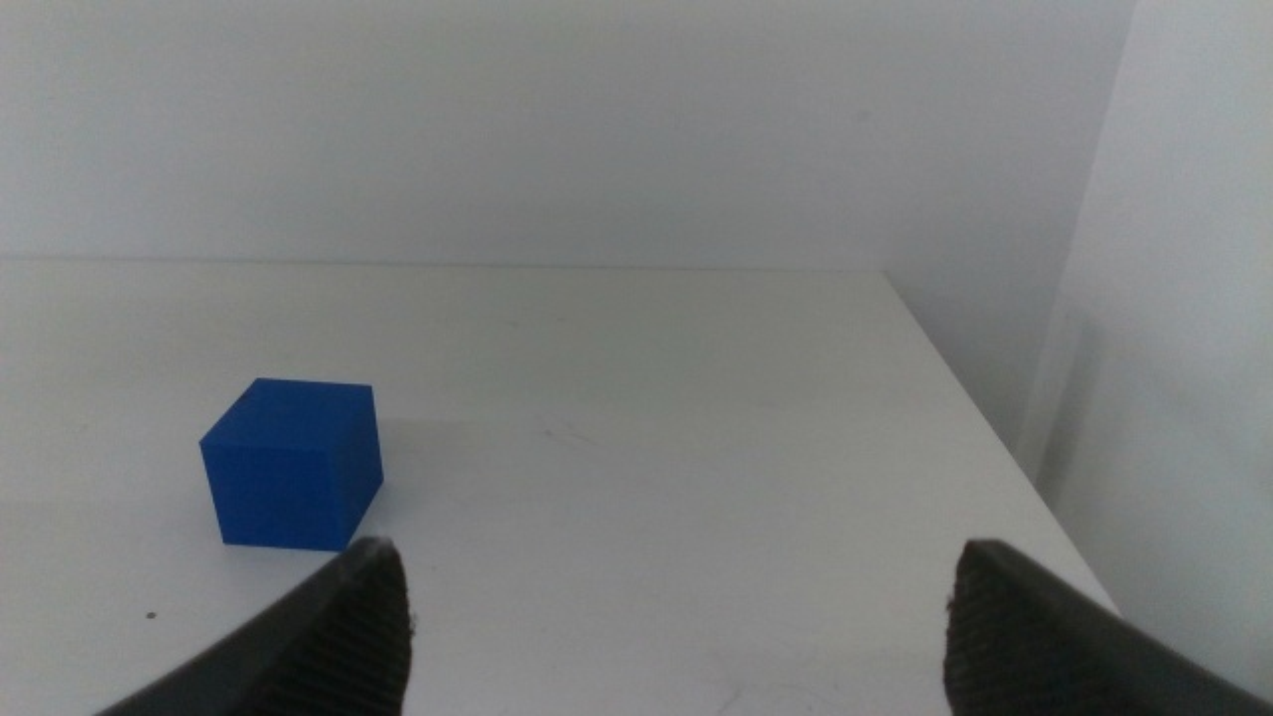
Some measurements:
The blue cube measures 7.4 cm across.
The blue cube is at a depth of 35.1 cm.
